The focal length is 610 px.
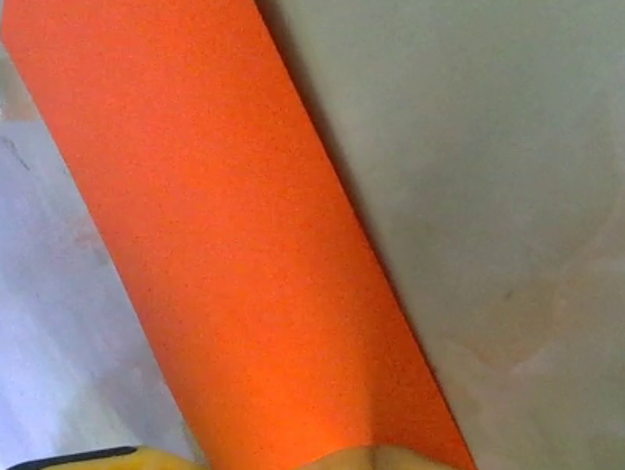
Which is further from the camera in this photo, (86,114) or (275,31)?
(86,114)

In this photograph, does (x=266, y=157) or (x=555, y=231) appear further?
(x=266, y=157)

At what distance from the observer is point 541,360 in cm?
6.1

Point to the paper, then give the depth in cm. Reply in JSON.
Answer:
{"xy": [176, 176], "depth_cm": 10.9}

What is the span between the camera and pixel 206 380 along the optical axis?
138 mm

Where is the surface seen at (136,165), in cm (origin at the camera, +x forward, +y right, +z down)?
(12.1, -3.4, -1.3)

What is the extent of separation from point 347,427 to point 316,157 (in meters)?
0.04

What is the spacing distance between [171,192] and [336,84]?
0.05 metres

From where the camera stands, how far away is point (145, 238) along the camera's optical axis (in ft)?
0.44

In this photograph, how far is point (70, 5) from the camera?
0.12 metres

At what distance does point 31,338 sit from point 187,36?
0.836ft

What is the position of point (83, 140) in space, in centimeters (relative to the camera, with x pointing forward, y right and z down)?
(13.9, -5.1, -2.1)

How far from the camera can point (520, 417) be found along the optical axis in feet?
0.22

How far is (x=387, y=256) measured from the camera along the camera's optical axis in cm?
7.4

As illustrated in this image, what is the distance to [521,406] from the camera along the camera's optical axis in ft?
0.22

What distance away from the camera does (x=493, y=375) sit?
67mm
